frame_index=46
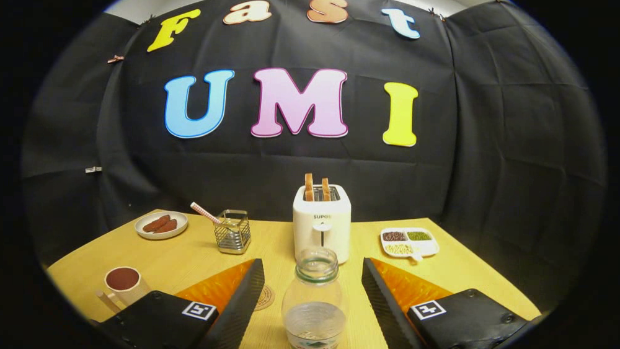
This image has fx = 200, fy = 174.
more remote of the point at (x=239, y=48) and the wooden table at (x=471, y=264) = The point at (x=239, y=48).
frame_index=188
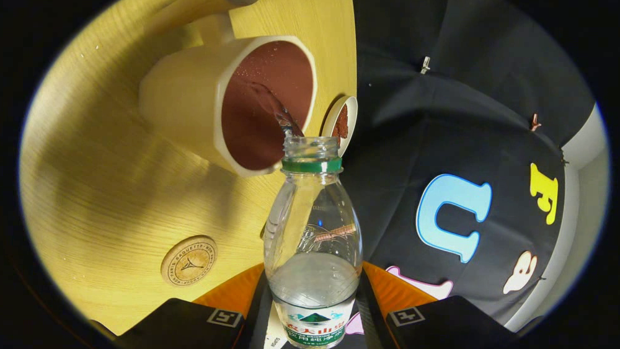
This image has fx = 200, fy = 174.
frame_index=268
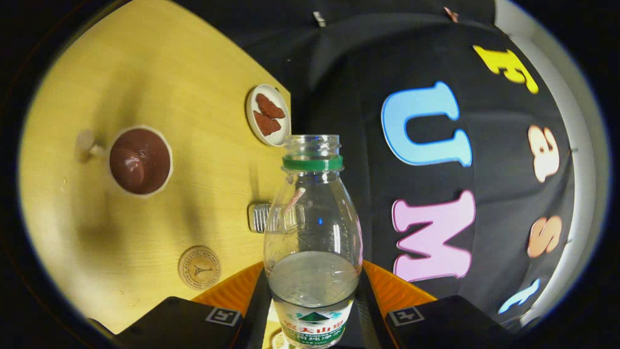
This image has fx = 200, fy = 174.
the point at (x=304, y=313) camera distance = 9.8 centimetres.
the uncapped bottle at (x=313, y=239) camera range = 9.7 centimetres.
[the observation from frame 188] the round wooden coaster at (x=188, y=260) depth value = 19.1 centimetres.
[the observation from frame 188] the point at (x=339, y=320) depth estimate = 10.1 centimetres.
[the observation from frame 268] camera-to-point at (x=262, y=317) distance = 8.2 centimetres.
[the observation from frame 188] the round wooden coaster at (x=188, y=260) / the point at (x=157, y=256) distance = 5.1 centimetres.
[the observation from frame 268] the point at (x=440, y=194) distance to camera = 51.8 centimetres.
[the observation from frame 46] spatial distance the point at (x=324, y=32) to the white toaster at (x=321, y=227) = 79.7 centimetres.
